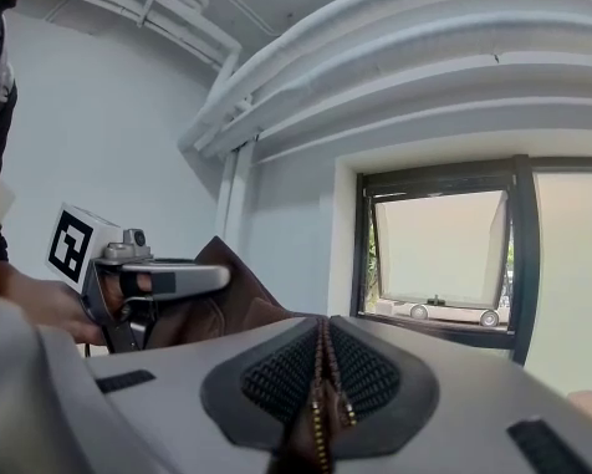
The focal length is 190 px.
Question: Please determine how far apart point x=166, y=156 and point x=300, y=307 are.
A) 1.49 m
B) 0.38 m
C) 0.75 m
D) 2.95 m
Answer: A) 1.49 m

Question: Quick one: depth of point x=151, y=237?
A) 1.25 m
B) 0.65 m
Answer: A) 1.25 m

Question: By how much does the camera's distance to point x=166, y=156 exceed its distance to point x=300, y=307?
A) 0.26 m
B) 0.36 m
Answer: A) 0.26 m

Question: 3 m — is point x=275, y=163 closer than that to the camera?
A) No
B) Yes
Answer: B) Yes

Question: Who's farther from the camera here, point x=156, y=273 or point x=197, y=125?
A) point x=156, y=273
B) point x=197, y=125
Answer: B) point x=197, y=125

